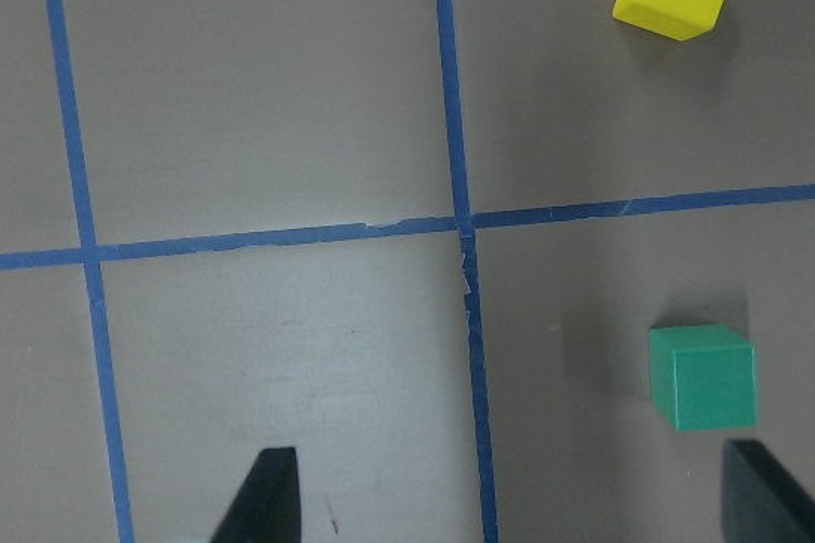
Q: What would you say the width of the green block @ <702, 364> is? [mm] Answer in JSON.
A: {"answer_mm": 62}
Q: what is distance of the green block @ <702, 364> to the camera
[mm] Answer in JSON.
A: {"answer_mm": 402}
